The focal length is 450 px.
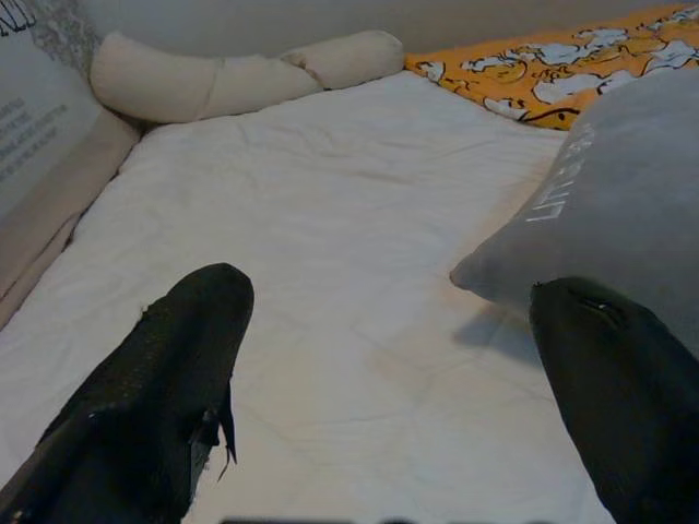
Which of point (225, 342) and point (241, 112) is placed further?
point (241, 112)

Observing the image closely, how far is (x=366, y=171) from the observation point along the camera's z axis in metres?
0.660

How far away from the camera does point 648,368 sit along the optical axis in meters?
0.067

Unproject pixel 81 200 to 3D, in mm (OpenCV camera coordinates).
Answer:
(-432, -101, 703)

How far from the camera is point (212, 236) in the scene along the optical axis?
0.564 metres

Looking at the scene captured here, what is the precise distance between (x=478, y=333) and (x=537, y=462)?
111mm

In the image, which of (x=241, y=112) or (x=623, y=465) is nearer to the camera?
(x=623, y=465)

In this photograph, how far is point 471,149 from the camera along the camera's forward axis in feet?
2.212

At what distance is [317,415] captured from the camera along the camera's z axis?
0.322 metres

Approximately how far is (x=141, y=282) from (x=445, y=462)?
0.383m

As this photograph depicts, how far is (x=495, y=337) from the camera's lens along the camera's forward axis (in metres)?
0.356

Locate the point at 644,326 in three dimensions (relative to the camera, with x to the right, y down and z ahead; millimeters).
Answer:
(48, 10, 72)

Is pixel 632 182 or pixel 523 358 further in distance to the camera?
pixel 523 358

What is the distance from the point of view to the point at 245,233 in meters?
0.558

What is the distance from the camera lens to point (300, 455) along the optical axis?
0.298 meters

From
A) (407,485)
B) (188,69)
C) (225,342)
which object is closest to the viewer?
(225,342)

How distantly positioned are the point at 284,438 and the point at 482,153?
1.669 ft

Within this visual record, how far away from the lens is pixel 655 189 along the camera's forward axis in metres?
0.271

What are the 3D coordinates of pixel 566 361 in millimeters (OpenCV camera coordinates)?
(41, 19, 86)

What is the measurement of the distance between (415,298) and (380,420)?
0.132 m

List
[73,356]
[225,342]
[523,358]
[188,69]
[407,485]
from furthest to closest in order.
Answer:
[188,69], [73,356], [523,358], [407,485], [225,342]

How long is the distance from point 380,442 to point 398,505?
0.140 feet

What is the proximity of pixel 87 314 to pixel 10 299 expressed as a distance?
119mm
